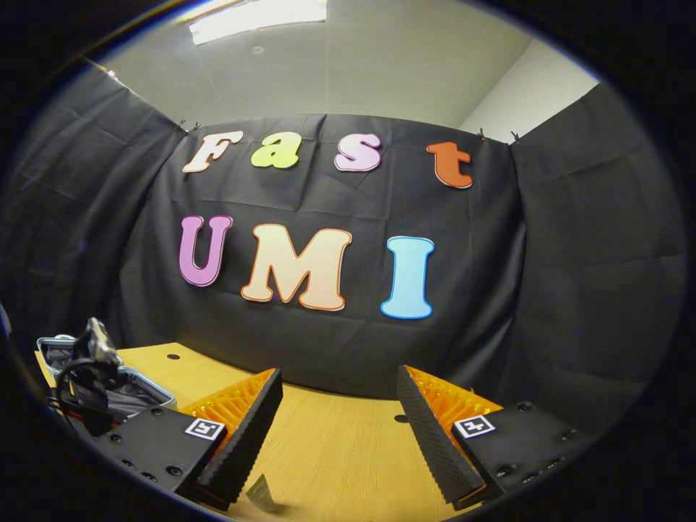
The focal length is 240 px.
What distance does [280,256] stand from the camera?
778 millimetres

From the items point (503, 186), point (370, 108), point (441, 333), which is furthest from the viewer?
point (370, 108)

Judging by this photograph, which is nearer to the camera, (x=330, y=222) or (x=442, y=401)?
(x=442, y=401)

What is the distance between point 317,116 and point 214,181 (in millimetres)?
626

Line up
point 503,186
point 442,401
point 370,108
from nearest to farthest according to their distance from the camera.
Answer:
point 442,401 < point 503,186 < point 370,108

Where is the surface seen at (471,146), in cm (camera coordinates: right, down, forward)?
(58.1, -61.0, 85.2)

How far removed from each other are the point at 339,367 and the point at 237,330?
0.39 m

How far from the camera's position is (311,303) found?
29.12 inches

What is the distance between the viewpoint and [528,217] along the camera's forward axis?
691 millimetres

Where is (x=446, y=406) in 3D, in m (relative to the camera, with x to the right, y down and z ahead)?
(0.051, 0.083, 0.088)

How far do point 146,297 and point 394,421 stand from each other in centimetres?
118.4

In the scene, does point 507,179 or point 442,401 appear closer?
point 442,401

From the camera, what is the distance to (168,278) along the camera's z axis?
0.78 m

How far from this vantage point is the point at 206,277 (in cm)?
76.0

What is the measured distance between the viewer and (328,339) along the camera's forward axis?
71.2cm

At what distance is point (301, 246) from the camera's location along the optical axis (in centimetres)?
78.7

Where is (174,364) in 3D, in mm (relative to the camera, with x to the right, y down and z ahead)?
(-640, 428, 593)

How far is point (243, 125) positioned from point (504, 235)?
1406 mm

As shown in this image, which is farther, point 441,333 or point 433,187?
point 433,187

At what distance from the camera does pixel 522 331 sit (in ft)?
1.97

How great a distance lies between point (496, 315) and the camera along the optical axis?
68.3 cm

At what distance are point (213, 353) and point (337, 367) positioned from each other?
498 millimetres

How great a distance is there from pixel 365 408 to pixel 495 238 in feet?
2.65
